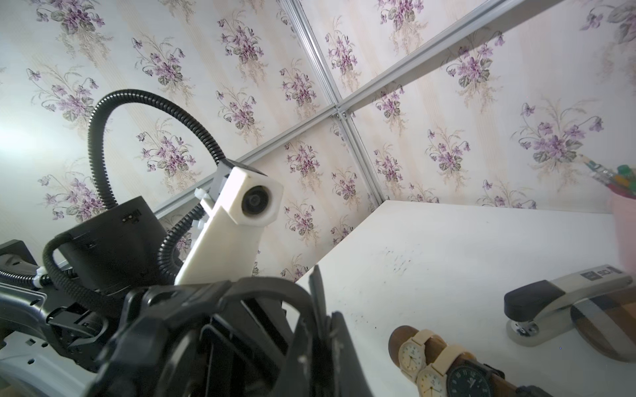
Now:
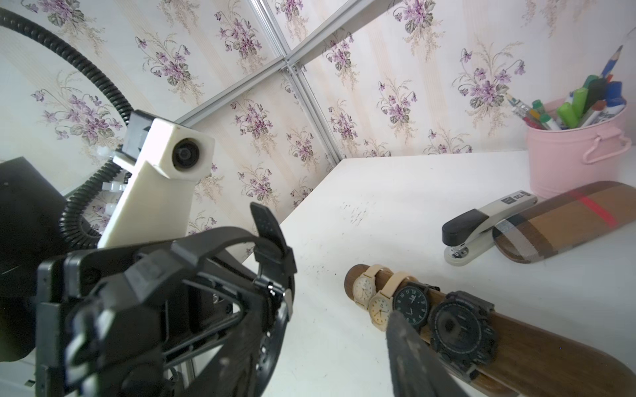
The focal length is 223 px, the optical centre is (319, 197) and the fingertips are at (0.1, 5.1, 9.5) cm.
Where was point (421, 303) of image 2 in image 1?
[482, 391]
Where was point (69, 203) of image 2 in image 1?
[167, 236]
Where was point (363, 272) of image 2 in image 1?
[411, 336]
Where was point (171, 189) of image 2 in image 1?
[238, 233]
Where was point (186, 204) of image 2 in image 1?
[252, 247]
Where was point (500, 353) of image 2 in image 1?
out of view
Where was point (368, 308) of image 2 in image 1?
[417, 381]
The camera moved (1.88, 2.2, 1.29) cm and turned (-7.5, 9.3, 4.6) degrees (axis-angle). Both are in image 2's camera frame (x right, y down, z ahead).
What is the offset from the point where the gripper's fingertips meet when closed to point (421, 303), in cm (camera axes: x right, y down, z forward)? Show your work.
Match in image 1: (482, 391)
Lens distortion: small, but non-square pixels can throw off triangulation
Estimated depth ≈ 24.0 cm
Right of the camera ≈ 10.9 cm
Down from the camera ≈ 10.7 cm
Offset = (right, down, depth) − fingertips = (10.9, 10.7, 24.0) − (0.1, 5.1, 9.5) = (10.8, 5.6, 14.5) cm
Between the fingers? no
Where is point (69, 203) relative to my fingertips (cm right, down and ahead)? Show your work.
Match in image 1: (167, 236)
Lens distortion: small
With the camera's turn undone = (167, 236) rotated by (7.5, -9.3, -4.6) degrees = (114, 225)
Parallax in x = 114 − 69 = 45 px
Pixels from centre = 114 − 319 = -205 px
Depth = (focal length × move right − pixels from centre × move ahead) / parallax = (223 × 1.88 − (-205) × 1.29) / 45 = (419.24 − (-264.45)) / 45 = 683.69 / 45 = 15.2 cm
Right of the camera = (x − centre x) × depth / focal length = (69 − 319) × 15.2 / 223 = -17.0 cm
Down from the camera = (y − centre y) × depth / focal length = (203 − 197) × 15.2 / 223 = 0.4 cm
Offset = (right, down, depth) − fingertips = (-17.0, 0.4, 15.2) − (0.1, 5.1, 9.5) = (-17.1, -4.7, 5.7) cm
Between the fingers? no
